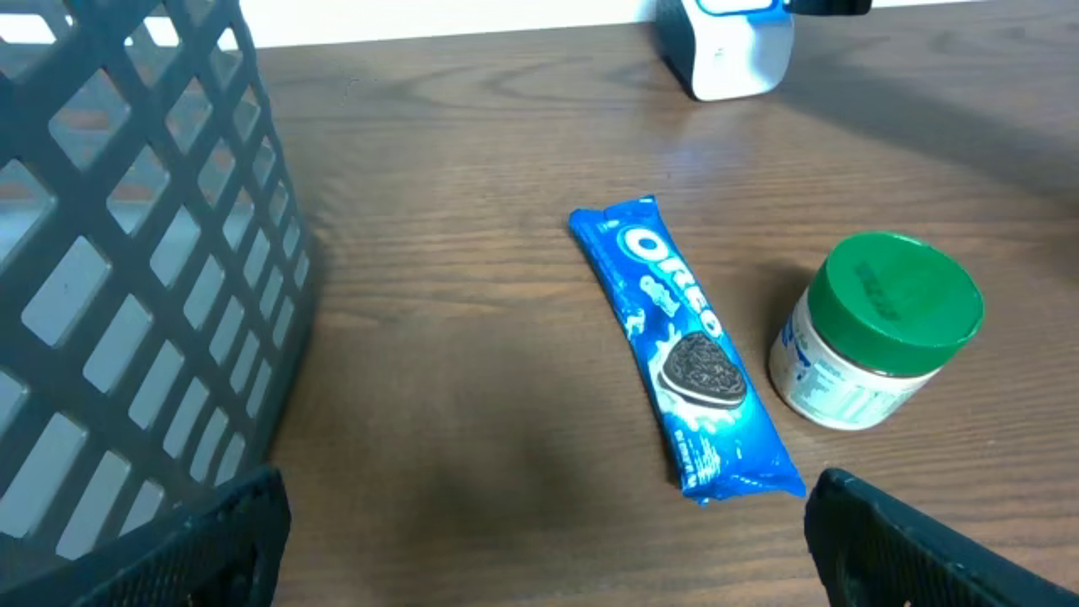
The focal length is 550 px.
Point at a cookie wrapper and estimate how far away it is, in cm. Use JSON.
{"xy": [725, 444], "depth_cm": 25.5}
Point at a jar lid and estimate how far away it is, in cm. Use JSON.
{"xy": [897, 309], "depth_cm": 23.1}
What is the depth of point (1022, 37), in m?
0.548
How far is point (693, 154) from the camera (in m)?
0.427
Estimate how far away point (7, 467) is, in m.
0.122
